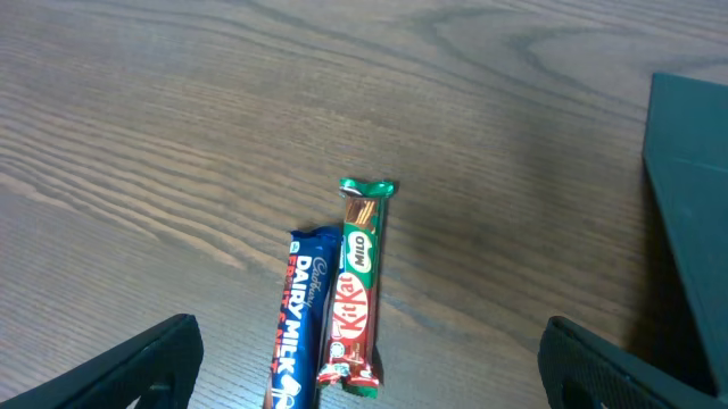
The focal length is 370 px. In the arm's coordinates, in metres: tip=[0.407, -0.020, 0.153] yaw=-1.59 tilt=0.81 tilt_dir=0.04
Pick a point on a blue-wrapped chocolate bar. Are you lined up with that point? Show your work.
Blue-wrapped chocolate bar: pixel (314, 244)
Spot straight below the gripper: (379, 340)
Error right in the image ≈ -0.043 m
Error up in the image ≈ 0.061 m
Image right, in the arm's axes = (cos(yaw), sin(yaw)) = (cos(-1.59), sin(-1.59)) = (-0.019, -1.000)
Image up, in the arm's axes = (-sin(yaw), cos(yaw)) = (1.000, -0.019)
Move = error right · image right + error up · image up = -0.043 · (-0.019, -1.000) + 0.061 · (1.000, -0.019) = (0.062, 0.042) m
Goal = tip + move = (0.407, -0.020) + (0.062, 0.042) = (0.469, 0.022) m
Length of the move = √(0.062² + 0.042²) = 0.075 m
Lined up (within 0.02 m)? 0.075 ≥ 0.02, so no
